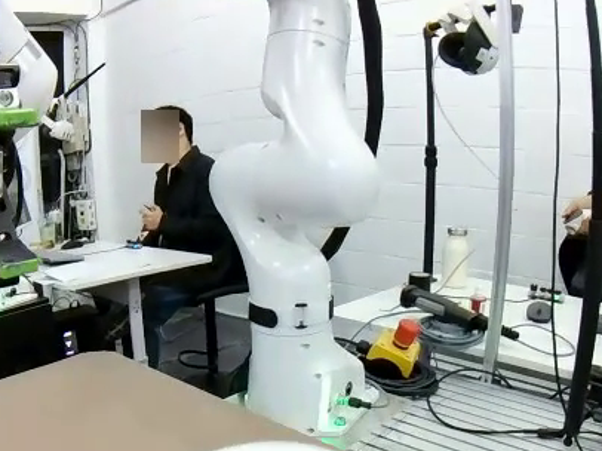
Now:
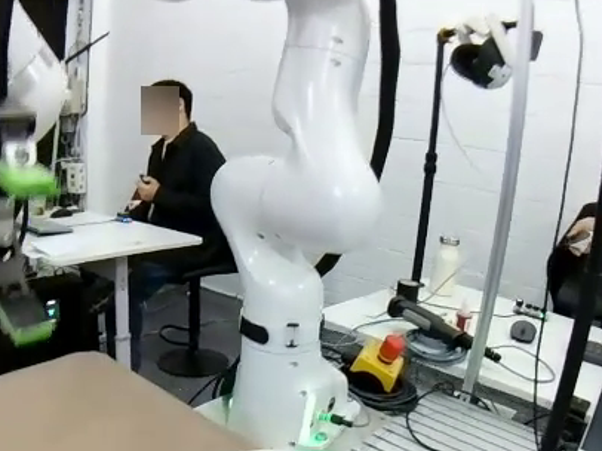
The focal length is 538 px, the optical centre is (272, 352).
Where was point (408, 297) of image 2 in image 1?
[420, 286]
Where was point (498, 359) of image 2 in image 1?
[516, 337]
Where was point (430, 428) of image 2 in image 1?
[452, 408]
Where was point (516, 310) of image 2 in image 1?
[531, 295]
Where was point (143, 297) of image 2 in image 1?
[158, 322]
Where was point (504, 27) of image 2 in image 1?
[486, 10]
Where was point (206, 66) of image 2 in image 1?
[204, 89]
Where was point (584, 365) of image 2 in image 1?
out of view
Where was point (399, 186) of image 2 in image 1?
[402, 194]
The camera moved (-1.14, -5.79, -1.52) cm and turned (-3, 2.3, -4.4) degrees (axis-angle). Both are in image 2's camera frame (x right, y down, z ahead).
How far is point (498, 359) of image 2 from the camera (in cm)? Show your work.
Match in image 1: (516, 337)
Lens distortion: too large to triangulate
Depth ≈ 95.4 cm
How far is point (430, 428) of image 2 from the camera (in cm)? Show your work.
Match in image 1: (452, 408)
Lens distortion: too large to triangulate
Depth ≈ 84.8 cm
